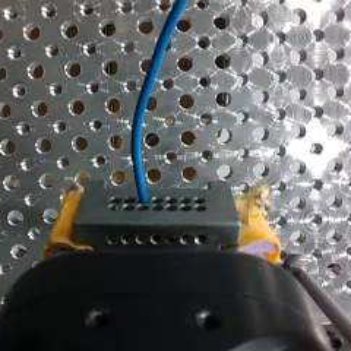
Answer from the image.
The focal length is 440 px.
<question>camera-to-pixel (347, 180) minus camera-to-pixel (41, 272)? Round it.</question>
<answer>7 inches</answer>
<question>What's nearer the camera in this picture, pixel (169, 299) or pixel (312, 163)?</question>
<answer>Pixel (169, 299)</answer>
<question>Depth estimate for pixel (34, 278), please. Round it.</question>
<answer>3 inches</answer>
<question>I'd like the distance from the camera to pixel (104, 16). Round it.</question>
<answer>9 inches</answer>
